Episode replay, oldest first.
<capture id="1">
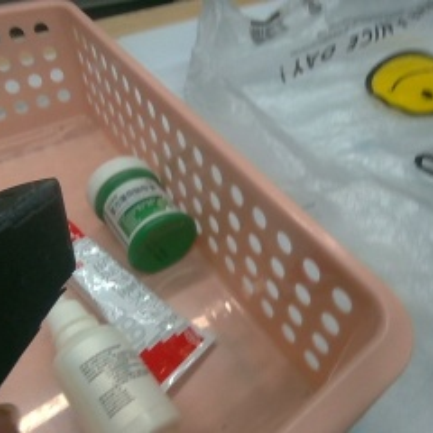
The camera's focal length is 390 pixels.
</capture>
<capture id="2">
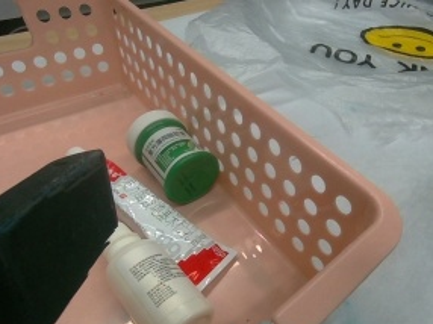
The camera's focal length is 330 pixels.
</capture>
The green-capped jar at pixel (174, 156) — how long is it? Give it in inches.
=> 2.6 in
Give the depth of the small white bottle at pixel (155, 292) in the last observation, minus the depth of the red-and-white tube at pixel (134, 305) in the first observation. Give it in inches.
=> -1.6 in
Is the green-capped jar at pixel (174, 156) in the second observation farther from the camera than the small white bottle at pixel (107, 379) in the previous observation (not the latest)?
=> Yes
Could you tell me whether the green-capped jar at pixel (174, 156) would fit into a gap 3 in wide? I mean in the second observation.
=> Yes
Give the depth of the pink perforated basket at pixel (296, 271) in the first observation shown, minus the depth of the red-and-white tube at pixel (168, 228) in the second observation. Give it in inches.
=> -1.7 in
